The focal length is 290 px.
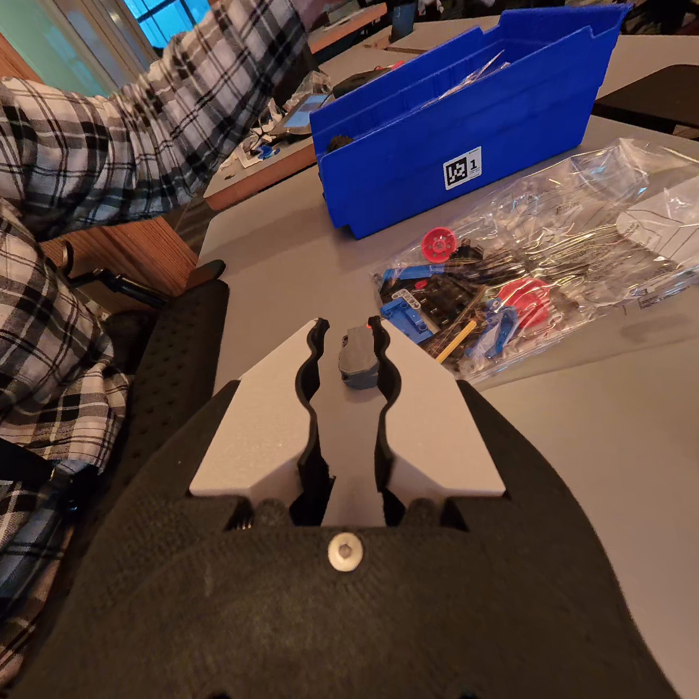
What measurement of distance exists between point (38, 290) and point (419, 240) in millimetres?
352

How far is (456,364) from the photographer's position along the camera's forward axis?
21.4cm

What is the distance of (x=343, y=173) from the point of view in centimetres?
29.7

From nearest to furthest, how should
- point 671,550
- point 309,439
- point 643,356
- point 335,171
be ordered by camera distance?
point 309,439 → point 671,550 → point 643,356 → point 335,171

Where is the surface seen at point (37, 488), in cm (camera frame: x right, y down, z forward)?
(-21.2, 9.4, 19.9)

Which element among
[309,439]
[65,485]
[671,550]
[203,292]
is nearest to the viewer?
[309,439]

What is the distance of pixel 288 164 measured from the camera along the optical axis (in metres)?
0.592

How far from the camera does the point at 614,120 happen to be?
0.345 meters

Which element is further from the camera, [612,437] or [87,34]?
[87,34]

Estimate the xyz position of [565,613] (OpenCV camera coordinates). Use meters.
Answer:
(0.032, 0.039, 0.043)

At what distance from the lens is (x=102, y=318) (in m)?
0.775

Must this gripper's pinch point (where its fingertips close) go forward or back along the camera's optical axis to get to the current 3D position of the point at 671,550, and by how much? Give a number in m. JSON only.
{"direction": "back", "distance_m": 0.027}

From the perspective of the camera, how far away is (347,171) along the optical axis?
29.6 cm

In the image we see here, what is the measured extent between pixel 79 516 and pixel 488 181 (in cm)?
49.9

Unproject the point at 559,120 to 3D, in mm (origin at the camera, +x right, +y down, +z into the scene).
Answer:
(211, -229, 294)

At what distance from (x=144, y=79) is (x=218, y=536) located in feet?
1.629

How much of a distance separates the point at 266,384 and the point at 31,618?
0.258m

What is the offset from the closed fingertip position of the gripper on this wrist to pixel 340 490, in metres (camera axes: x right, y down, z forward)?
(-0.006, 0.106, 0.037)

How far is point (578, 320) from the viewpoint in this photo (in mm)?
202

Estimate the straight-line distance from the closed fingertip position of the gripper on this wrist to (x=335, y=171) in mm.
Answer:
216

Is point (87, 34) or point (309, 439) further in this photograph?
point (87, 34)

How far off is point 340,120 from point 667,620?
55.6 centimetres

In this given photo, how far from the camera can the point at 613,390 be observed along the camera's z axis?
16.9 cm

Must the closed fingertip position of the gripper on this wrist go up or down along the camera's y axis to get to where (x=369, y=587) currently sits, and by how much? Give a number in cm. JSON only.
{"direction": "down", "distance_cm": 5.2}

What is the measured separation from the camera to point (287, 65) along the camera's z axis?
0.344m

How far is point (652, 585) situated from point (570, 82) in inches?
15.02

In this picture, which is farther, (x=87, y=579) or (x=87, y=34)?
(x=87, y=34)
